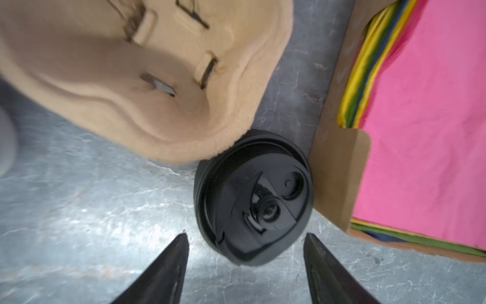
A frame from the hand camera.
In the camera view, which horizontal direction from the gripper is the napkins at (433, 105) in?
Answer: right
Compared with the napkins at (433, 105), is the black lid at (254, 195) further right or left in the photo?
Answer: left
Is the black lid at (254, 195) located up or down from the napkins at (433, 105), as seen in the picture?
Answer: down
